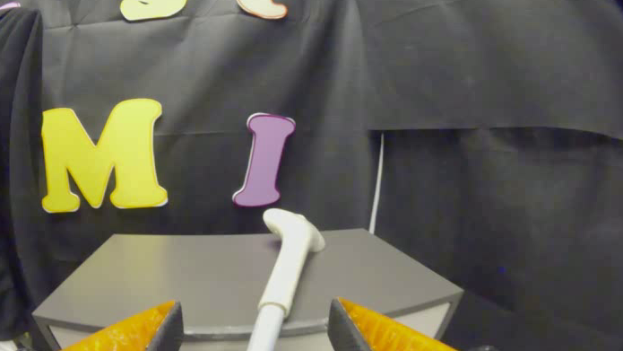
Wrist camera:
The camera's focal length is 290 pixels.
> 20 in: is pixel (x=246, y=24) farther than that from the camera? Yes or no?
yes
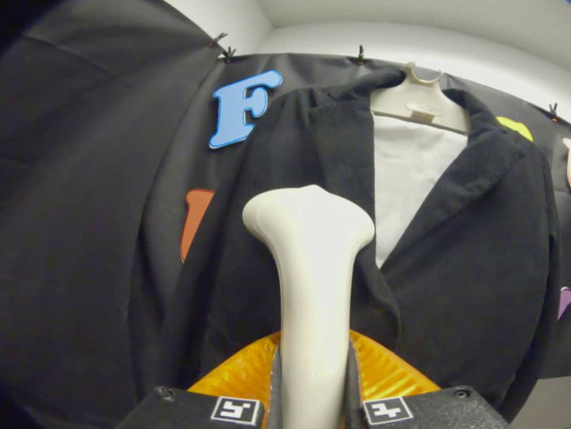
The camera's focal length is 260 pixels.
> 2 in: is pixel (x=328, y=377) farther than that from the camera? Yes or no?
yes
